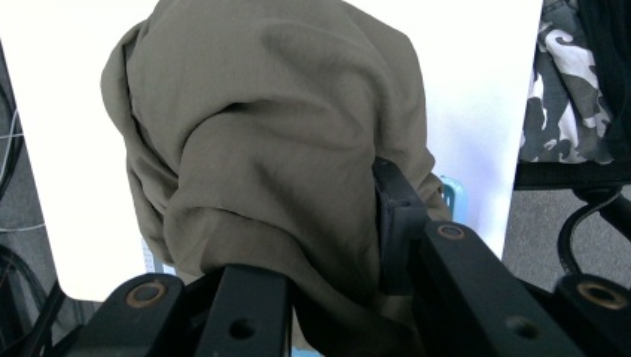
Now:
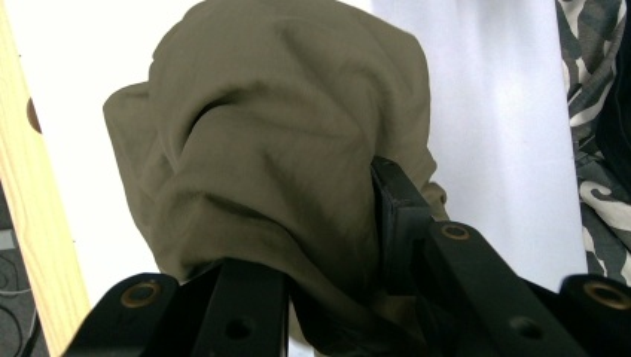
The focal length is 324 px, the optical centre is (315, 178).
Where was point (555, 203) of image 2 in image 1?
[519, 13]
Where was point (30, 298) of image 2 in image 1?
[0, 147]
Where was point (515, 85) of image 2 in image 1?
out of view
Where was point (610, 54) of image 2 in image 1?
out of view
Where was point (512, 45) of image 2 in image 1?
out of view
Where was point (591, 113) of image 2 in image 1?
out of view
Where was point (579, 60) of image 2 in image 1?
out of view
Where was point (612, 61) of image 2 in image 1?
out of view
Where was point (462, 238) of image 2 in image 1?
on the gripper
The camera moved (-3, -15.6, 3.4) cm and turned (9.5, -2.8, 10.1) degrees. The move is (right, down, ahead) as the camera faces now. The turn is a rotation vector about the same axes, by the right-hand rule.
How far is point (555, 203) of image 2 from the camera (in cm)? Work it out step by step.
Match in image 1: (519, 13)
Lens distortion: small
Without the rotation = (519, 13) rotated by (-9.5, 2.8, -10.1) degrees = (499, 40)
Disparity in y = 40 - 203 = -163 px
Pixels from centre = 40 - 178 = -138 px
Depth = (focal length * move down - pixels from centre * move ahead) / disparity = (324 * (-15.6) - (-138) * 3.4) / (-163) = (-5054.4 - (-469.2)) / (-163) = -4585.2 / (-163) = 28.1 cm
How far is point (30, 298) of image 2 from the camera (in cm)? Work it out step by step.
Match in image 1: (0, 147)
Lens distortion: small
Without the rotation = (0, 147) rotated by (-9.5, 2.8, -10.1) degrees = (30, 253)
Disparity in y = 253 - 298 = -45 px
Pixels from centre = 253 - 178 = 75 px
Depth = (focal length * move down - pixels from centre * move ahead) / disparity = (324 * (-15.6) - 75 * 3.4) / (-45) = (-5054.4 - 255) / (-45) = -5309.4 / (-45) = 118.0 cm
